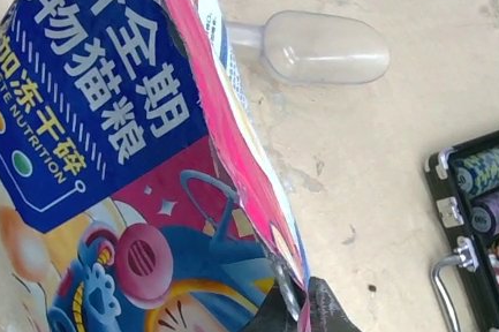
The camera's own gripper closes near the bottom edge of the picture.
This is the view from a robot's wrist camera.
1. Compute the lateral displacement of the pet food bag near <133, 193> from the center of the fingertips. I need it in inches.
left: 2.4 in
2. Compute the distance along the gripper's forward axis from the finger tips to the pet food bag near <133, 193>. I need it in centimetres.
4.7 cm
